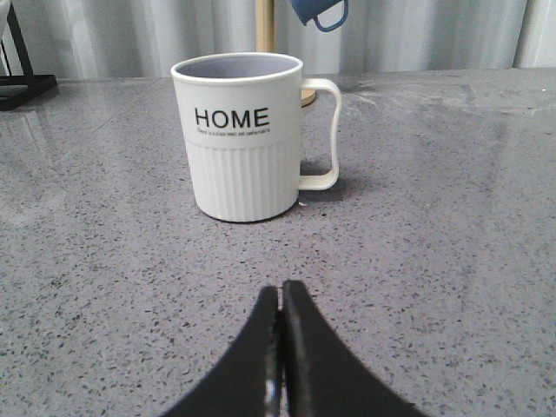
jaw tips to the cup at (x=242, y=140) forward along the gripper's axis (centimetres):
16
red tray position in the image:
no red tray in this image
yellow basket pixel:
can't see any yellow basket
